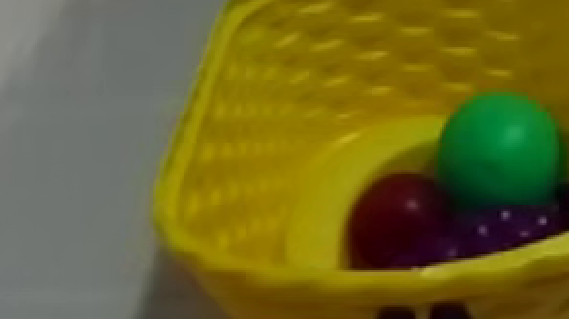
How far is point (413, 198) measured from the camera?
0.33 m

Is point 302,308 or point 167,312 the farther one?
point 167,312

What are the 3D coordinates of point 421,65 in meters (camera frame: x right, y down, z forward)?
(0.075, -0.052, 0.409)

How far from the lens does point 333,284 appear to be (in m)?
0.22

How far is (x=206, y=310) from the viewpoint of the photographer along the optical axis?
1.197ft

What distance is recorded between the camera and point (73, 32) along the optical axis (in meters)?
0.65

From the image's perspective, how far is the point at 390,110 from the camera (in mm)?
422

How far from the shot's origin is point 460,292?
0.21 metres

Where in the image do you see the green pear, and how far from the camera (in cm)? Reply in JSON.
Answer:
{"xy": [499, 149], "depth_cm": 31.7}

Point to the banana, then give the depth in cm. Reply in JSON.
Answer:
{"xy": [325, 188], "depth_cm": 39.9}

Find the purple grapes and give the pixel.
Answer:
(513, 227)

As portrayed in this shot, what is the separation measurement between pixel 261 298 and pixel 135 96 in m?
0.33

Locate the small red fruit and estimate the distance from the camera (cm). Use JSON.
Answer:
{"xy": [401, 218], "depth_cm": 32.5}

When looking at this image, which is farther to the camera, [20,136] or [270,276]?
[20,136]

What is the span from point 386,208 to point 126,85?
11.31 inches

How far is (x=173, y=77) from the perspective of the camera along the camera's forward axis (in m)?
0.55

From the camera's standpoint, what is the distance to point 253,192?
0.36 m

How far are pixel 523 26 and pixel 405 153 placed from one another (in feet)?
0.30

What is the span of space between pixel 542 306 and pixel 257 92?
0.20 metres

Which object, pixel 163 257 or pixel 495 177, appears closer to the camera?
pixel 495 177

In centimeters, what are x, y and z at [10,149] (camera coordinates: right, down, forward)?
(-20.0, -0.6, 52.5)
